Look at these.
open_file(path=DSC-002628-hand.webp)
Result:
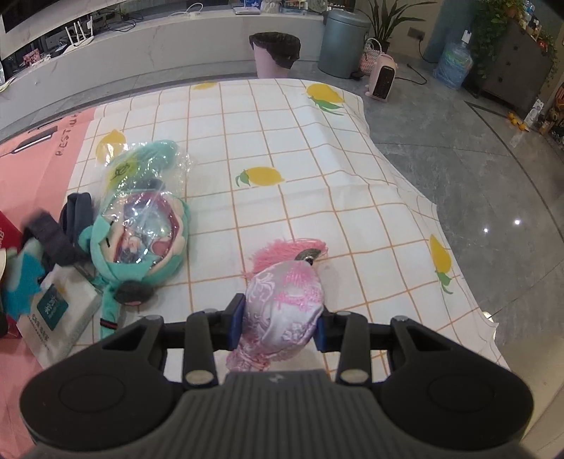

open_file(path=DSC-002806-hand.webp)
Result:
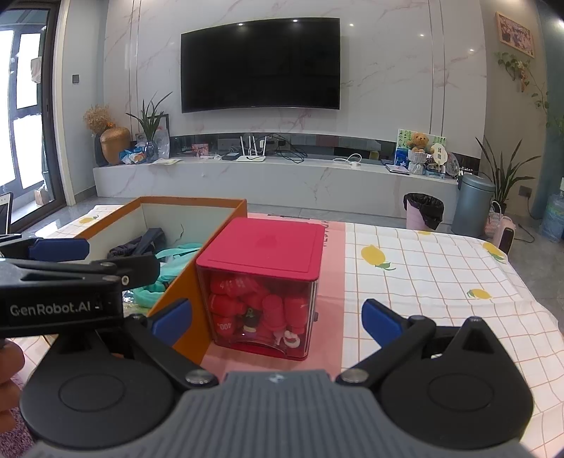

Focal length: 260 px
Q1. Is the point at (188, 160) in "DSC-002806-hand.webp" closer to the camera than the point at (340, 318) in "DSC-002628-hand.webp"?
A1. No

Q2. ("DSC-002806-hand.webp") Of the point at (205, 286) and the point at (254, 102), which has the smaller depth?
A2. The point at (205, 286)

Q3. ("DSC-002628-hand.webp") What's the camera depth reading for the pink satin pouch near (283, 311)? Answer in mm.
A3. 106 mm

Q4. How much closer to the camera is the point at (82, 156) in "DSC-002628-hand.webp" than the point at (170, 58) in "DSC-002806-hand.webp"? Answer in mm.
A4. 1384 mm

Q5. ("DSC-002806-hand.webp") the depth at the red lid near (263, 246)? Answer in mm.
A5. 265 mm

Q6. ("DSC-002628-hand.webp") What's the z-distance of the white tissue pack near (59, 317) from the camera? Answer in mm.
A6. 163 mm

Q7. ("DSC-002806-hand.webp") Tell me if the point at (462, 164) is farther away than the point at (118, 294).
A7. Yes

